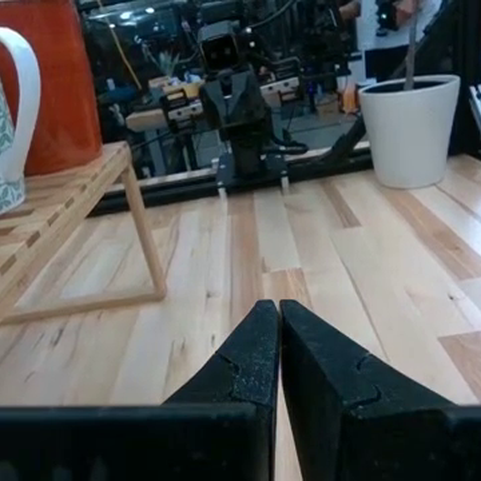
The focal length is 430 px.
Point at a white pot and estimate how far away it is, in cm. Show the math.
Location: (409, 127)
Endpoints: (410, 92), (417, 188)
Size in pixels = √((417 − 410)² + (188 − 92)²) = 96 px
Physical size ≈ 14.9 cm
Depth = focal length × physical size ÷ size in pixels = 430 × 14.9 ÷ 96 = 66.7 cm
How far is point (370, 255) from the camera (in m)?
0.51
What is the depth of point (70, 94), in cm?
33.9
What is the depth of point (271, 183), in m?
0.81
